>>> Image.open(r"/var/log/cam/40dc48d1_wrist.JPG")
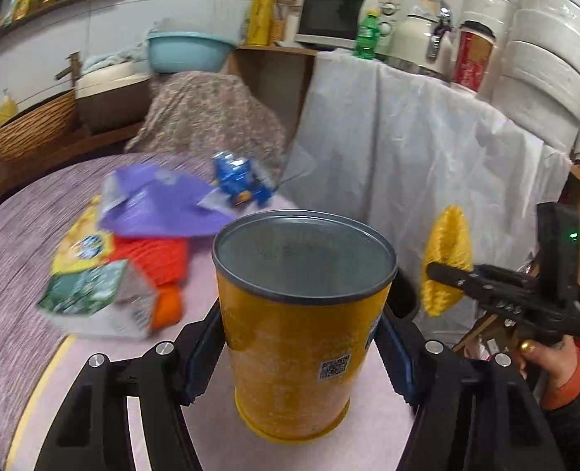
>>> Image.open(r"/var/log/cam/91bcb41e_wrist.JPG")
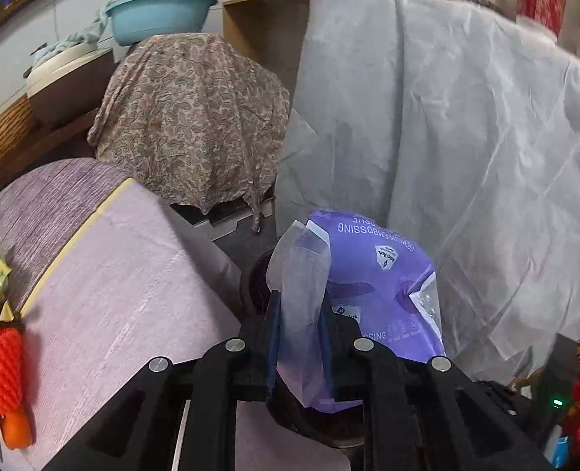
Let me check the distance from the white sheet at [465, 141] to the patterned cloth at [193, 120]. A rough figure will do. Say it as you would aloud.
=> twenty-four inches
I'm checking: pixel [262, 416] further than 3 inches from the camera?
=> yes
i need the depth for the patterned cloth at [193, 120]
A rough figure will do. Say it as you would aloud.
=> twenty-three inches
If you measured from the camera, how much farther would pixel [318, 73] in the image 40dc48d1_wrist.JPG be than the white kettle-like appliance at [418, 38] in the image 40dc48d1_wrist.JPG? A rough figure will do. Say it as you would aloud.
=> nine inches
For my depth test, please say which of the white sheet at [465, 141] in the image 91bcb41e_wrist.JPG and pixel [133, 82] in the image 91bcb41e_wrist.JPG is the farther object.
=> pixel [133, 82] in the image 91bcb41e_wrist.JPG
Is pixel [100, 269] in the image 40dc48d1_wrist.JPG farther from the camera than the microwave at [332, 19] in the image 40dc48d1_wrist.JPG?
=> no
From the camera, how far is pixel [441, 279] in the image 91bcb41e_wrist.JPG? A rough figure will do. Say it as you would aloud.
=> thirteen inches
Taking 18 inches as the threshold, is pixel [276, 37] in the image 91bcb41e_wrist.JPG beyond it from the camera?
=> yes
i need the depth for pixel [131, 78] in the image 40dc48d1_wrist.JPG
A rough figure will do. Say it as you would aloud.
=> nineteen inches
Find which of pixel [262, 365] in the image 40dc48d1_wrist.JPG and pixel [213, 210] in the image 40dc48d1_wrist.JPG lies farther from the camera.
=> pixel [213, 210] in the image 40dc48d1_wrist.JPG
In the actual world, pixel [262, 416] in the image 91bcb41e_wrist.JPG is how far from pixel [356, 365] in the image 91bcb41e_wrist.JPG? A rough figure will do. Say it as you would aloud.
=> four inches
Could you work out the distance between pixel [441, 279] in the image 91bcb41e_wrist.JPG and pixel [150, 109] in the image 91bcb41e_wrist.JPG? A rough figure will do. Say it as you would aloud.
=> twenty-eight inches
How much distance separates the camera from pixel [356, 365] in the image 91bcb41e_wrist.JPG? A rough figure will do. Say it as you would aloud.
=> three inches
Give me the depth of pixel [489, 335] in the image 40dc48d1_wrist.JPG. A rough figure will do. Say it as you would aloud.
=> twenty inches
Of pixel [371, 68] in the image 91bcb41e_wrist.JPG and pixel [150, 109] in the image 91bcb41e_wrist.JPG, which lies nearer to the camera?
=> pixel [371, 68] in the image 91bcb41e_wrist.JPG
